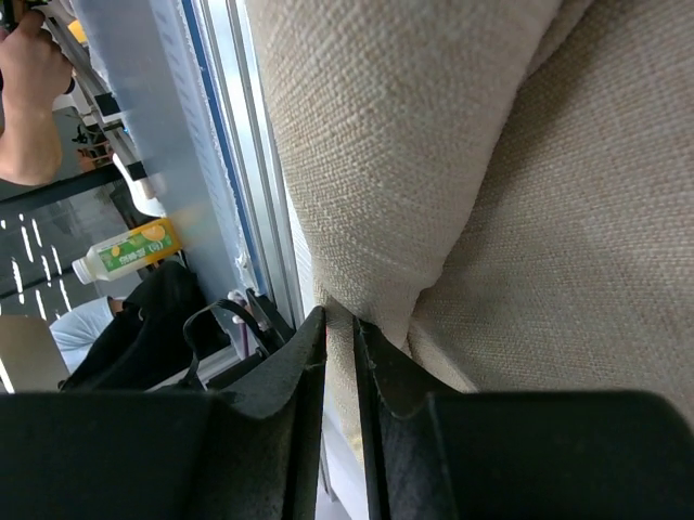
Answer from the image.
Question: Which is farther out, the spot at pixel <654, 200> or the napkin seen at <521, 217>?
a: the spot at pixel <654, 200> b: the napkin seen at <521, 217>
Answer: b: the napkin seen at <521, 217>

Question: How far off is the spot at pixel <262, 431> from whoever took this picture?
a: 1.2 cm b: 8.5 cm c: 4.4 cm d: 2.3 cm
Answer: c: 4.4 cm

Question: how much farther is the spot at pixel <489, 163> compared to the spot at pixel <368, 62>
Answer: 2.4 cm

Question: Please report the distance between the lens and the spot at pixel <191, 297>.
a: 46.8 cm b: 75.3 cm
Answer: b: 75.3 cm

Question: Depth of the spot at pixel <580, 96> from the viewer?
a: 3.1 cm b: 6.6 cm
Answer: b: 6.6 cm

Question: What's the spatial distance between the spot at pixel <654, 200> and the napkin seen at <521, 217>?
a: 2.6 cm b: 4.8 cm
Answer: a: 2.6 cm

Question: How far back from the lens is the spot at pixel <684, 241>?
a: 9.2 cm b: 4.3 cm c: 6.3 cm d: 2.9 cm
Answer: c: 6.3 cm

